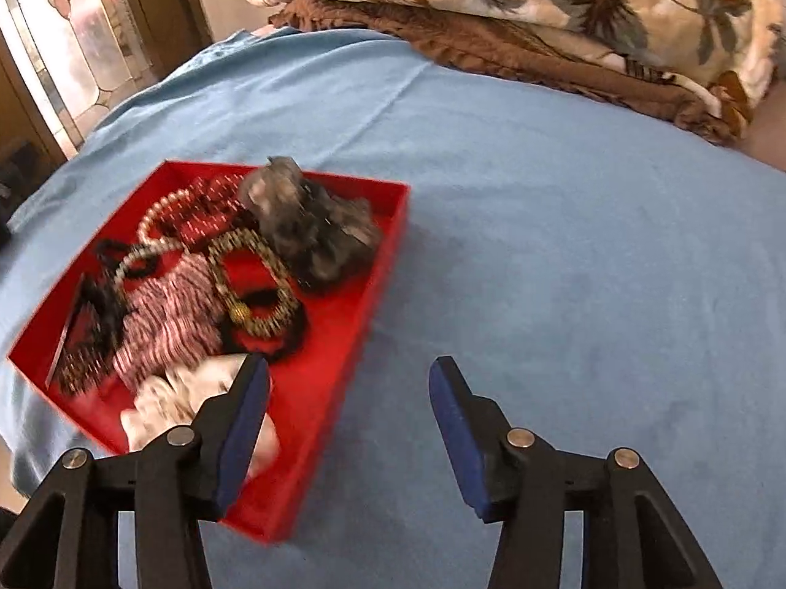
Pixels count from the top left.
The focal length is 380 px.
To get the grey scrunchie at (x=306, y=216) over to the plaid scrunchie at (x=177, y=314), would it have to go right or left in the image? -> Left.
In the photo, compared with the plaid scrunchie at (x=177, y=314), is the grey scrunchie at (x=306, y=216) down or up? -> Up.
